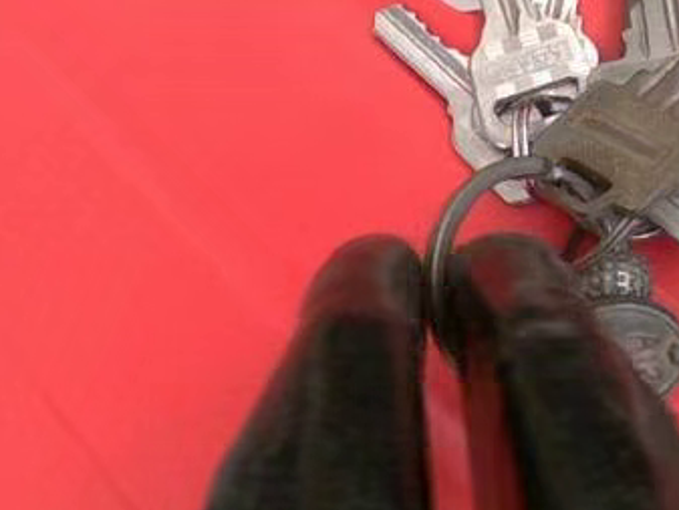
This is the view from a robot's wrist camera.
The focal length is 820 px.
Depth to the keys at (649, 132), please.
Answer:
Roughly 101 mm.
distance from camera to point (619, 303)?
Answer:
Roughly 107 mm.
Is point (621, 188) farther from the camera than point (601, 57)? Answer yes or no.
Answer:
No.
Work out which of point (393, 27) and point (61, 214) is closer to the camera.
Answer:
Point (393, 27).
